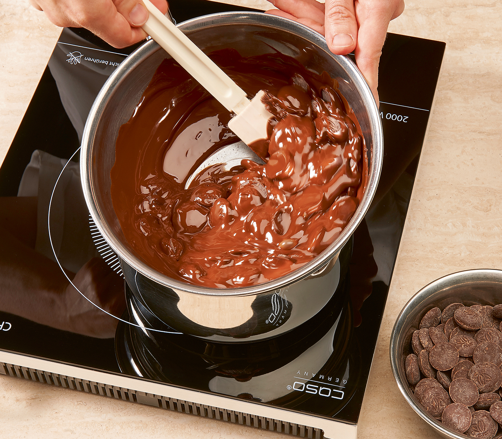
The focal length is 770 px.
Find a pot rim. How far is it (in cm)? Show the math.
Pixel: (190, 29)
Edge pixels: (90, 210), (371, 95)
Span in pixels = sqrt((371 - 90)^2 + (210 - 95)^2) = 304 px
Physical span ≈ 20.3 cm
Depth = focal length * physical span / span in pixels = 770 * 20.3 / 304 = 51.4 cm
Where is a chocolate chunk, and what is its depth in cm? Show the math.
Pixel: (431, 396)
Edge pixels: (420, 379), (442, 413)
Span in pixels = sqrt((442 - 420)^2 + (413 - 379)^2) = 40 px
Physical span ≈ 2.8 cm
Depth = focal length * physical span / span in pixels = 770 * 2.8 / 40 = 53.9 cm
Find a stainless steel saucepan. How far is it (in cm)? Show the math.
Pixel: (246, 301)
Edge pixels: (218, 338), (231, 14)
Span in pixels = sqrt((231 - 218)^2 + (338 - 14)^2) = 324 px
Physical span ≈ 22.5 cm
Depth = focal length * physical span / span in pixels = 770 * 22.5 / 324 = 53.5 cm
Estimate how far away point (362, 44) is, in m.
0.556
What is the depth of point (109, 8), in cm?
50.4
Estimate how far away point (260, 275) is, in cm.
52.9
